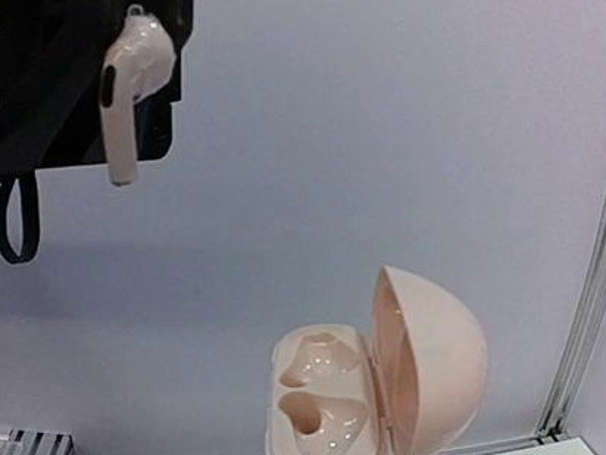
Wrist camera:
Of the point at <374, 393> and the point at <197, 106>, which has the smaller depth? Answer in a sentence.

I'd say the point at <374, 393>.

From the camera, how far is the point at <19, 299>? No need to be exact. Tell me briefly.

0.53m.

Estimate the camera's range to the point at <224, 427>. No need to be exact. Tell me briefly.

Close to 0.62m.

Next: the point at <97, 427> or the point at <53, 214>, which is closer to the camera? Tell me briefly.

Should be the point at <53, 214>.

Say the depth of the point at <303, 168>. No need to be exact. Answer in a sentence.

It's roughly 0.53m from the lens.

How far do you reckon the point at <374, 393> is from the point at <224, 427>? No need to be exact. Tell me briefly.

Just about 0.60m.

